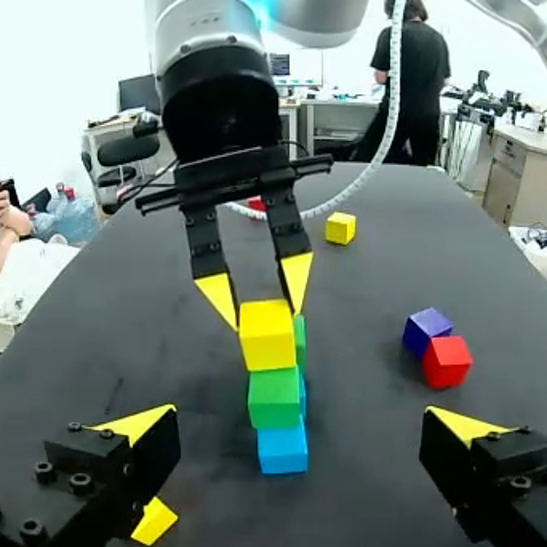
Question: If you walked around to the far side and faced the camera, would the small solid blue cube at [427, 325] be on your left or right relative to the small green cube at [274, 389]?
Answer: left

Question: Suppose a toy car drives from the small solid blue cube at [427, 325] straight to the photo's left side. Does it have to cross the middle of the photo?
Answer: yes

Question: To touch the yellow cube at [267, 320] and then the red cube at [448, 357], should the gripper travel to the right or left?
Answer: right

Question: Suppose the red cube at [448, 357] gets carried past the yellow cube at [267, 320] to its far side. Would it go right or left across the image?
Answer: left

